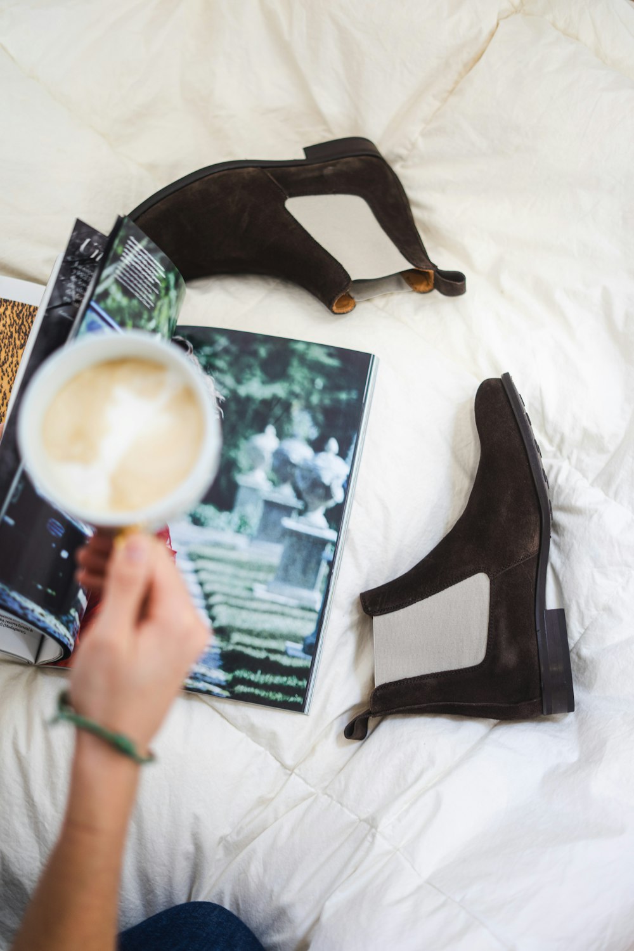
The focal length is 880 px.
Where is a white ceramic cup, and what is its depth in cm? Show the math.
Location: (103, 355)
Edge pixels: (45, 362), (200, 499)
Apparent span = √((200 - 45)² + (499 - 362)²) = 207 px
Physical span ≈ 10.7 cm
Depth = focal length × physical span / apparent span = 880 × 10.7 / 207 = 45.5 cm
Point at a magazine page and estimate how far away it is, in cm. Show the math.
Location: (272, 510)
Edge pixels: (249, 701), (289, 342)
Apparent span = √((289 - 249)² + (701 - 342)²) = 361 px
Physical span ≈ 30.0 cm
Depth = focal length × physical span / apparent span = 880 × 30.0 / 361 = 73.1 cm
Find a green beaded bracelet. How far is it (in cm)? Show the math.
Location: (98, 730)
Edge pixels: (57, 705), (152, 762)
Apparent span = √((152 - 57)² + (762 - 705)²) = 111 px
Physical span ≈ 5.5 cm
Depth = focal length × physical span / apparent span = 880 × 5.5 / 111 = 43.6 cm
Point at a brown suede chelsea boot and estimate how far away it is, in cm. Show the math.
Location: (479, 595)
Edge pixels: (447, 712), (510, 378)
Apparent span = √((510 - 447)² + (712 - 378)²) = 340 px
Physical span ≈ 27.1 cm
Depth = focal length × physical span / apparent span = 880 × 27.1 / 340 = 70.1 cm
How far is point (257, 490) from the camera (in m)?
0.73
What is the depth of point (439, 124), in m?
0.81
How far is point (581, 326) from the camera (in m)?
0.75
